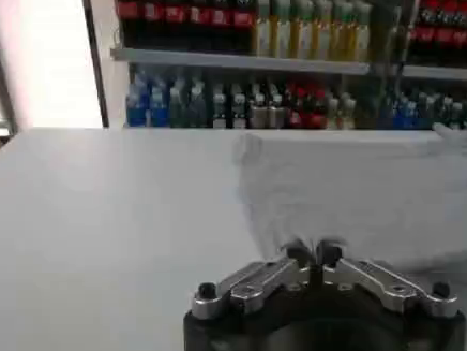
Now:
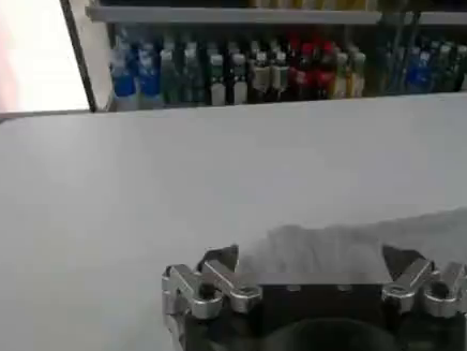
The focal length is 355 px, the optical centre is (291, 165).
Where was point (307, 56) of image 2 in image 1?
[301, 99]
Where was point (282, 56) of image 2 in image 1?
[278, 98]
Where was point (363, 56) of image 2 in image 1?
[353, 102]
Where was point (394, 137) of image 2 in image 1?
[322, 160]
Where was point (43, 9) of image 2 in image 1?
[77, 48]
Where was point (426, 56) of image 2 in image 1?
[413, 105]
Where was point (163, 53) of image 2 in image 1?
[173, 90]
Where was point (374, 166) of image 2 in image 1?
[296, 179]
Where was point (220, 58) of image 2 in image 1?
[222, 97]
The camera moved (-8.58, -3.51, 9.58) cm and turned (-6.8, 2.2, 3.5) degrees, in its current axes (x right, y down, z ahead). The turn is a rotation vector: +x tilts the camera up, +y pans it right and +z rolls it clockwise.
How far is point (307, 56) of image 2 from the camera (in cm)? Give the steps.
Match in image 1: (301, 99)
Lens distortion: small
Corrected for the turn = (301, 99) rotated by (6.8, -2.2, -3.5) degrees = (282, 54)
Disparity in x = 282 - 307 = -25 px
Pixels from centre = 282 - 291 = -9 px
Depth = (focal length × move right - pixels from centre × move ahead) / disparity = (355 × (-8.58) - (-9) × 9.58) / (-25) = (-3045.9 - (-86.22)) / (-25) = -2959.68 / (-25) = 118.4 cm
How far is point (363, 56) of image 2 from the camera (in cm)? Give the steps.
Match in image 1: (353, 102)
Lens distortion: small
Corrected for the turn = (353, 102) rotated by (6.8, -2.2, -3.5) degrees = (335, 55)
Disparity in x = 335 - 363 = -28 px
Pixels from centre = 335 - 291 = 44 px
Depth = (focal length × move right - pixels from centre × move ahead) / disparity = (355 × (-8.58) - 44 × 9.58) / (-28) = (-3045.9 - 421.52) / (-28) = -3467.42 / (-28) = 123.8 cm
